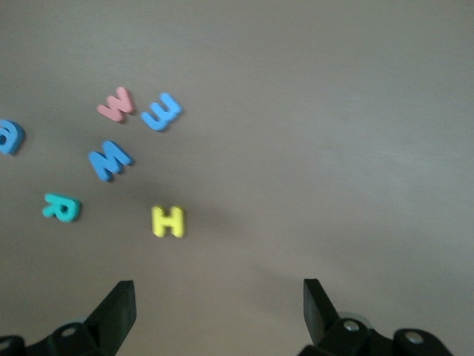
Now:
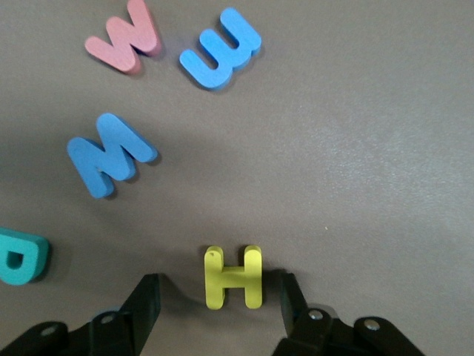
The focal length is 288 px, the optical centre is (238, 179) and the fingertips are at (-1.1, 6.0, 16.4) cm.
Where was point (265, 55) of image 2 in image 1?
[185, 113]
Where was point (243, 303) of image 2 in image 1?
[173, 234]
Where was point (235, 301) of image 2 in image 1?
[170, 233]
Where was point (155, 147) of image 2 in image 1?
[131, 157]
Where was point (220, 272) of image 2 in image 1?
[160, 218]
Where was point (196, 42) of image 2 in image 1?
[149, 108]
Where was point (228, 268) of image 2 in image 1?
[165, 217]
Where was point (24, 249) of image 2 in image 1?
[68, 204]
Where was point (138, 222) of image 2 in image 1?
[123, 194]
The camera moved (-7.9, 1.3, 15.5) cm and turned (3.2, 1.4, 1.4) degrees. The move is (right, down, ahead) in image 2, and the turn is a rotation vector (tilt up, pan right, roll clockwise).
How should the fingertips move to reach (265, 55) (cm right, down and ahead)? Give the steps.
In image 1: (185, 113)
Lens distortion: small
Corrected for the turn = (185, 113) rotated by (-3.2, -1.4, -1.4) degrees = (177, 131)
Parallax in x = 177 - 265 = -88 px
Pixels from centre = 177 - 238 = -61 px
Depth = (focal length * move right - pixels from centre * move ahead) / parallax = (288 * (-7.9) - (-61) * 15.5) / (-88) = (-2275.2 - (-945.5)) / (-88) = -1329.7 / (-88) = 15.1 cm
Right of the camera = (x - centre x) * depth / focal length = (265 - 238) * 15.1 / 288 = 1.4 cm
Down from the camera = (y - centre y) * depth / focal length = (55 - 179) * 15.1 / 288 = -6.5 cm
Offset = (right, down, depth) - fingertips = (1.4, -6.5, 15.1) - (-1.1, 6.0, 16.4) = (2.5, -12.5, -1.3) cm
Between the fingers? no
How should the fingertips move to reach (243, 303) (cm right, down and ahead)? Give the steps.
In image 1: (173, 234)
Lens distortion: small
Corrected for the turn = (173, 234) rotated by (-3.2, -1.4, -1.4) degrees = (166, 253)
Parallax in x = 166 - 243 = -77 px
Pixels from centre = 166 - 238 = -72 px
Depth = (focal length * move right - pixels from centre * move ahead) / parallax = (288 * (-7.9) - (-72) * 15.5) / (-77) = (-2275.2 - (-1116)) / (-77) = -1159.2 / (-77) = 15.1 cm
Right of the camera = (x - centre x) * depth / focal length = (243 - 238) * 15.1 / 288 = 0.3 cm
Down from the camera = (y - centre y) * depth / focal length = (303 - 179) * 15.1 / 288 = 6.5 cm
Offset = (right, down, depth) - fingertips = (0.3, 6.5, 15.1) - (-1.1, 6.0, 16.4) = (1.4, 0.5, -1.3) cm
Between the fingers? yes
